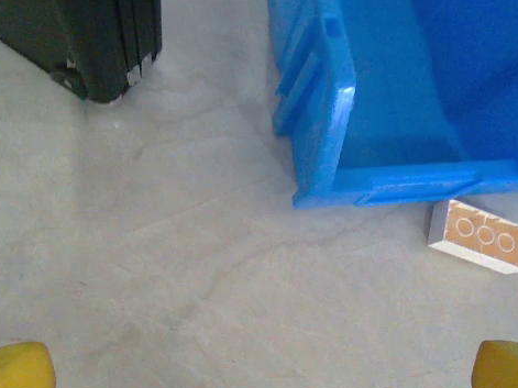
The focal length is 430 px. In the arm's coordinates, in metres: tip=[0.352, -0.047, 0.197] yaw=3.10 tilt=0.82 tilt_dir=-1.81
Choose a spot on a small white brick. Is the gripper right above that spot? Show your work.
Small white brick: at (469, 233)
Spot straight below the gripper: (199, 360)
Gap right in the picture ≈ 0.176 m
Gap up in the picture ≈ 0.079 m
Picture right, in the arm's axes = (cos(yaw), sin(yaw)) = (cos(3.10), sin(3.10)) = (-0.999, 0.042)
Picture up, in the arm's axes = (-sin(yaw), cos(yaw)) = (-0.042, -0.999)
Move = gap right × picture right + gap up × picture up = 0.176 × (-0.999, 0.042) + 0.079 × (-0.042, -0.999) = (-0.179, -0.072) m
Goal = tip + move = (0.352, -0.047) + (-0.179, -0.072) = (0.173, -0.119) m
Length of the move = √((-0.179)² + (-0.072)²) = 0.193 m
Lined up (within 0.02 m)? 0.193 ≥ 0.02, so no
